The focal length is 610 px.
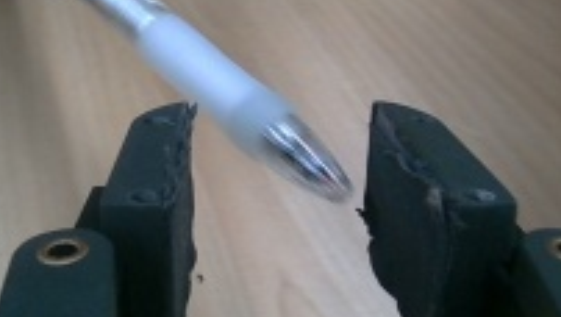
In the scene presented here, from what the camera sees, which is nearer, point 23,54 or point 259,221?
point 259,221

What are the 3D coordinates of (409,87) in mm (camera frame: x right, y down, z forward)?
(47, -26, 225)

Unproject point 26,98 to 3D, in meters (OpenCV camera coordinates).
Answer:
(-0.100, -0.023, 0.229)

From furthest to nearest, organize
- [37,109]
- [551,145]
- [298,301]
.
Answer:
1. [37,109]
2. [551,145]
3. [298,301]

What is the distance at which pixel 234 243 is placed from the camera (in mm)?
187

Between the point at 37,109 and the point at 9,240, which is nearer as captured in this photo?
the point at 9,240

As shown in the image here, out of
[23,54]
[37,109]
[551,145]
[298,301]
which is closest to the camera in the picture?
[298,301]

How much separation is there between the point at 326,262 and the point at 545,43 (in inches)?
5.00

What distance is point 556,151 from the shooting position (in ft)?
0.669

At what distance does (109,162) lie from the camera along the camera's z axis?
0.208 m

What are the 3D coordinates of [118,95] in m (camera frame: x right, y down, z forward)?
(-0.063, -0.024, 0.228)

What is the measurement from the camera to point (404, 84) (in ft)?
0.740

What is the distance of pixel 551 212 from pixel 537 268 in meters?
0.134

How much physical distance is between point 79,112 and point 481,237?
7.20 inches

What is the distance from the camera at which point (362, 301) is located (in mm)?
174

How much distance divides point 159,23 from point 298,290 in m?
0.090

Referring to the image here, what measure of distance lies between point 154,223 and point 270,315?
109 millimetres

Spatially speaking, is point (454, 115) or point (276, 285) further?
point (454, 115)

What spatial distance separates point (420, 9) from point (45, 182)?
162 mm

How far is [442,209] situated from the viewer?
0.072m

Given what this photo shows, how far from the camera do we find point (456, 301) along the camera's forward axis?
0.075 meters

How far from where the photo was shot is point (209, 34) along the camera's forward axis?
247 millimetres

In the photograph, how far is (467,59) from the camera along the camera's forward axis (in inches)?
9.13
